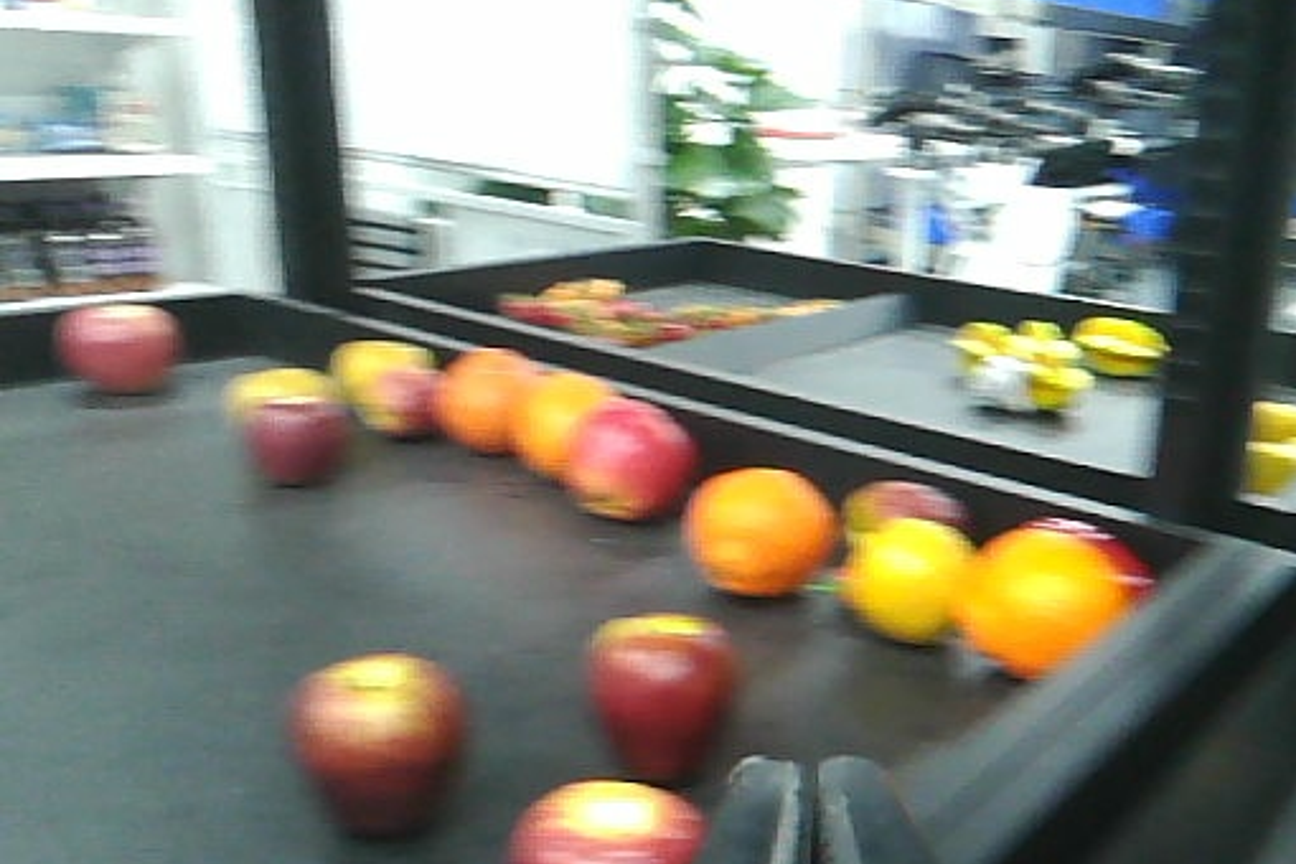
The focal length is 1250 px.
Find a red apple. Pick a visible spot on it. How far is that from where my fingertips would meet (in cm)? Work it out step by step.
Where the fingertips would meet: at (806, 857), depth ~ 12.0 cm
Red apple: at (664, 669), depth ~ 61.7 cm
Forward = object depth - fingertip depth = 61.7 - 12.0 = 49.7 cm
Right of the fingertips ~ -6.9 cm
Down from the fingertips ~ 3.2 cm
Straight-line distance = sqrt(forward**2 + right**2 + down**2) = sqrt(49.7**2 + (-6.9)**2 + 3.2**2) = 50.3 cm
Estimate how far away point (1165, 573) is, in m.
0.88
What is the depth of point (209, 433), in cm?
117.4
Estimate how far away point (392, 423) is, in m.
1.17
